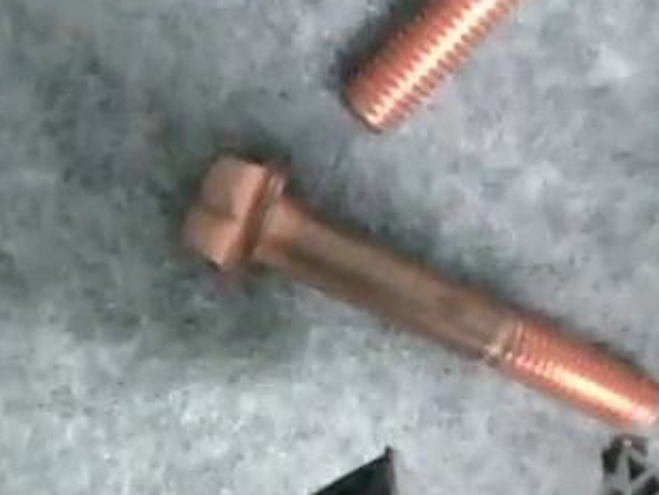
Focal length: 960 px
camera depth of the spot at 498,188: 13.9 centimeters
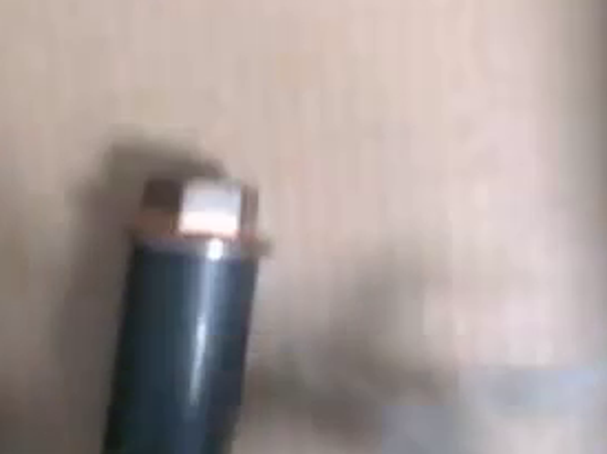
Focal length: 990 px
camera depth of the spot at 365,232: 15.1 centimeters
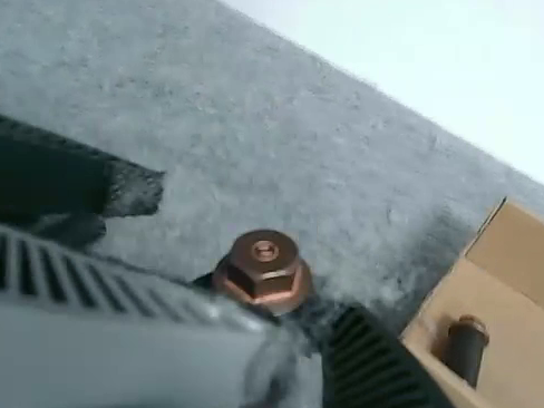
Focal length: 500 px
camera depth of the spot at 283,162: 35.3 centimeters
